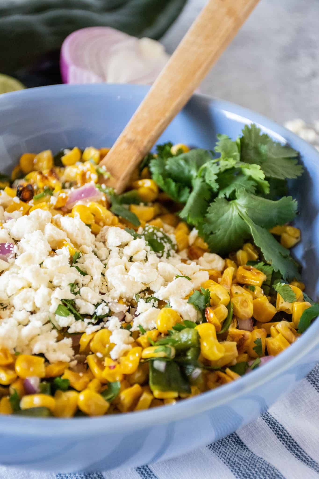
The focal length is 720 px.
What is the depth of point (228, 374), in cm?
23.0
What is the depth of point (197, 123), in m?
0.307
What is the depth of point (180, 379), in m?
0.225
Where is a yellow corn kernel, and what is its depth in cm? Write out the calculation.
Position in the image: (37, 402)
Endpoints: (20, 401), (55, 402)
Size in the image = √((55 − 20)² + (402 − 401)²) = 35 px
Physical size ≈ 1.0 cm
Depth = focal length × physical size / size in the image = 720 × 1.0 / 35 = 20.6 cm
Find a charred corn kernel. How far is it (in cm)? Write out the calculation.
Position in the image: (209, 342)
Endpoints: (202, 323), (216, 360)
Size in the image = √((216 − 202)² + (360 − 323)²) = 40 px
Physical size ≈ 1.3 cm
Depth = focal length × physical size / size in the image = 720 × 1.3 / 40 = 23.4 cm
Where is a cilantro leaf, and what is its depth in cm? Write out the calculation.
Position in the image: (269, 154)
Endpoints: (242, 136), (300, 175)
Size in the image = √((300 − 242)² + (175 − 136)²) = 70 px
Physical size ≈ 2.7 cm
Depth = focal length × physical size / size in the image = 720 × 2.7 / 70 = 27.8 cm
